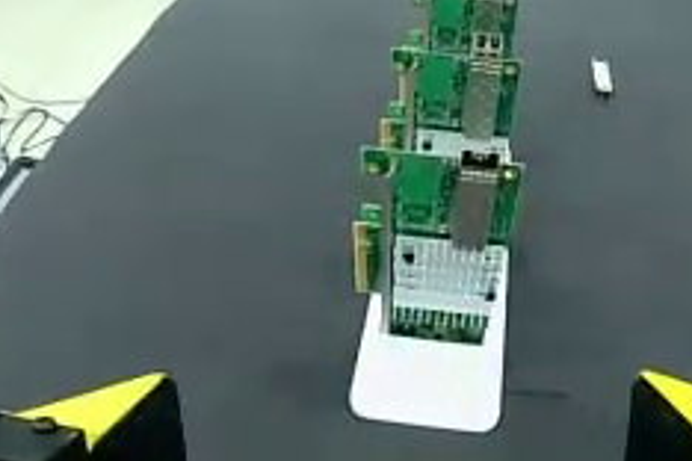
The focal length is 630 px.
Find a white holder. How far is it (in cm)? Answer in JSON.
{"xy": [412, 379], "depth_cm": 32.5}
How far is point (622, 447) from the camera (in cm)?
29.6
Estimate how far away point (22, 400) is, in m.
0.295
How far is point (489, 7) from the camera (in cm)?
35.1
